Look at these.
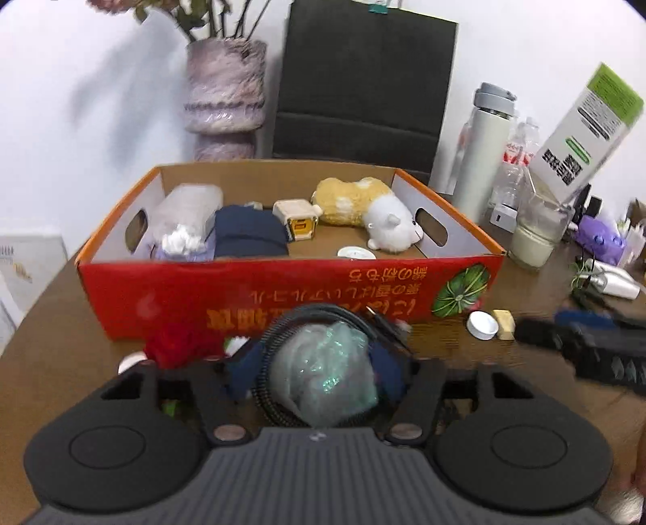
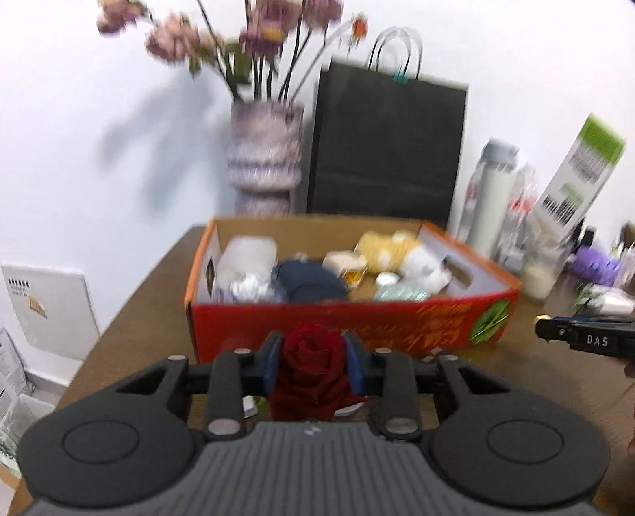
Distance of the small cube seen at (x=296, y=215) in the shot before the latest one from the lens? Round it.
12 inches.

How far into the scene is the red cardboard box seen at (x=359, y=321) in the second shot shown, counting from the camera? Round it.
9 inches.

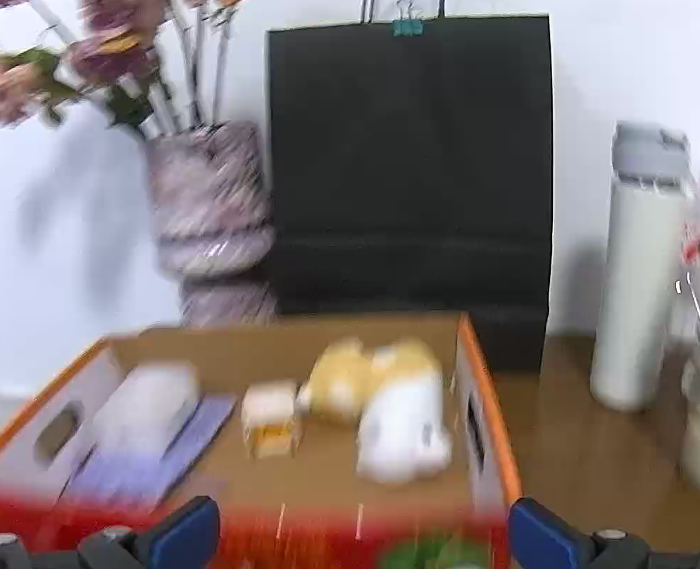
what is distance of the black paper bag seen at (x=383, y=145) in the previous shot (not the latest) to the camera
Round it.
19 inches.

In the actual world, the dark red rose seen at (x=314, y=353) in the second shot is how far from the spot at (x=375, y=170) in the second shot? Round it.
16 inches.

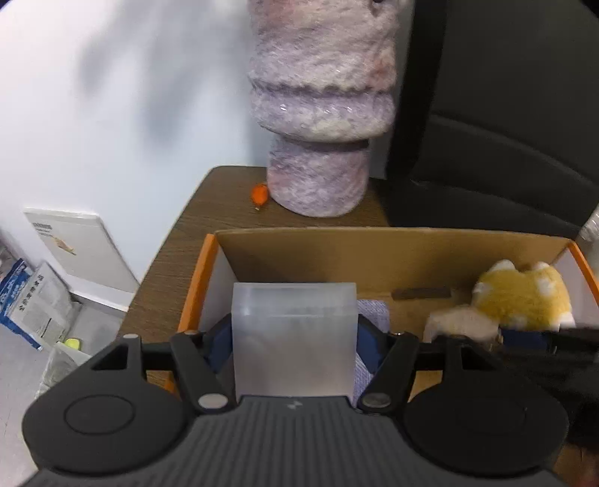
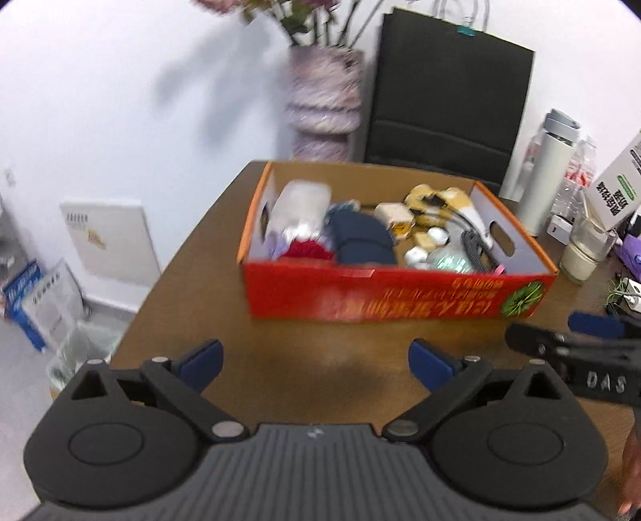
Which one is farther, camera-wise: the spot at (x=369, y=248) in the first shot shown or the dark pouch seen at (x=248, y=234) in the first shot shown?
The spot at (x=369, y=248) in the first shot shown.

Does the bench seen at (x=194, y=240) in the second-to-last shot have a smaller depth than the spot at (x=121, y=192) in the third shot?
Yes.

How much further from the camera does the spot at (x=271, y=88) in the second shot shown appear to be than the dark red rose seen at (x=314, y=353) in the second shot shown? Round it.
11 inches.

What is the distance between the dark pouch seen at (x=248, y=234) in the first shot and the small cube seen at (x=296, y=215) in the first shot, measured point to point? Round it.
3 inches.

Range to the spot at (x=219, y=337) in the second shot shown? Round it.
8 inches.

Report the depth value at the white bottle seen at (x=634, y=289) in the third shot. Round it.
14 inches.

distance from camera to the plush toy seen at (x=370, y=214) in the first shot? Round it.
13 inches.

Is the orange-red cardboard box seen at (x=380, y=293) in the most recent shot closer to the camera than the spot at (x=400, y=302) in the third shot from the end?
Yes.

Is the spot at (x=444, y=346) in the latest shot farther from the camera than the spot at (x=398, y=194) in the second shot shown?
No.

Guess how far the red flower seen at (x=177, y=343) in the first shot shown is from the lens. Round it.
6 inches.

